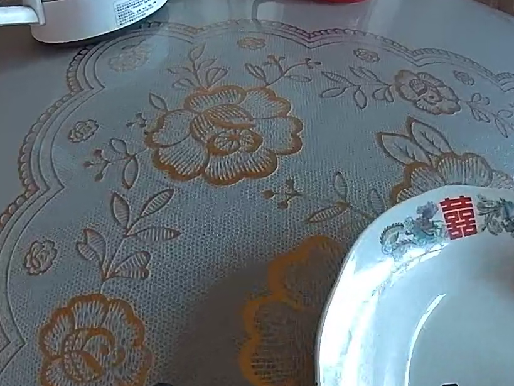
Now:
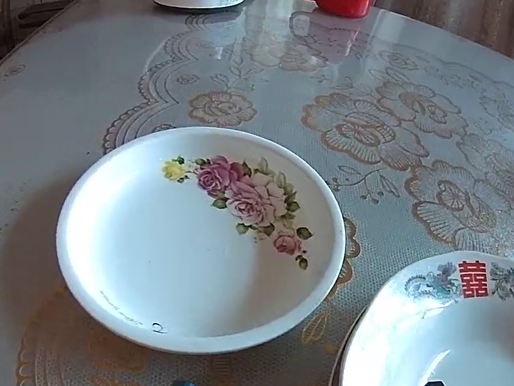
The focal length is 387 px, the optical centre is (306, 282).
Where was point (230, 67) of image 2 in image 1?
[111, 199]
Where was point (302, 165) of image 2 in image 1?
out of view
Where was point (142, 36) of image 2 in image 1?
out of view
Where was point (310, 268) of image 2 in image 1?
out of view
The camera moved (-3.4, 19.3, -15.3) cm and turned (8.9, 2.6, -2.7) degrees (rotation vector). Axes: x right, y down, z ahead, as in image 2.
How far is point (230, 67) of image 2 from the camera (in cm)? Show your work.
Same point in image 1: (111, 199)
Lens distortion: too large to triangulate
Estimated depth ~ 33.6 cm
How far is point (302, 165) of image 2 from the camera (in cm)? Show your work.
Same point in image 1: out of view, so can't triangulate
Estimated depth ~ 22.7 cm
